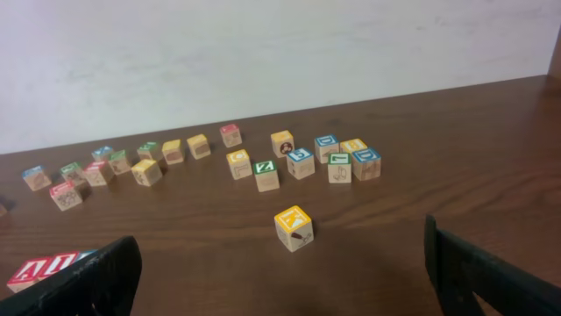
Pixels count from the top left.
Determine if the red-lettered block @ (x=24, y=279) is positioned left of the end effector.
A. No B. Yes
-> B.
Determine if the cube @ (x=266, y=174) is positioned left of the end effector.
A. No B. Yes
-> B.
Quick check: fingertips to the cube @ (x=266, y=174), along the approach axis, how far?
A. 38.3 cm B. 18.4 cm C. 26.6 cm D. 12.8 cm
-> C.
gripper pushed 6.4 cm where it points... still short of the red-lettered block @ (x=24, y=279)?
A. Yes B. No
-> A.
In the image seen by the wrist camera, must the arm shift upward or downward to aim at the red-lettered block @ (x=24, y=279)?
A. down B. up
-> A.
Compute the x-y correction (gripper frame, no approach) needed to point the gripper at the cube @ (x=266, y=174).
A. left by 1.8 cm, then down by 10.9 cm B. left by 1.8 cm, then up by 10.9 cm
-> A.
